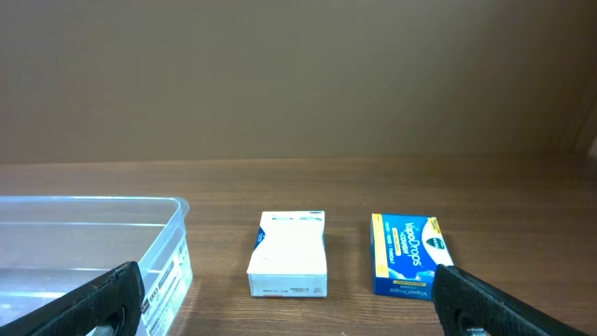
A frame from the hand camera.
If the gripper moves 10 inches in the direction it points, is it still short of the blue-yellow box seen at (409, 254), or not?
no
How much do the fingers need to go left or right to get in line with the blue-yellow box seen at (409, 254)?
right by 4.8 inches
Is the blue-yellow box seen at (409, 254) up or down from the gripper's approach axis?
down
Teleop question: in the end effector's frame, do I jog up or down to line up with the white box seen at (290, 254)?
down
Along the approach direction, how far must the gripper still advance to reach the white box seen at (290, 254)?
7.1 inches
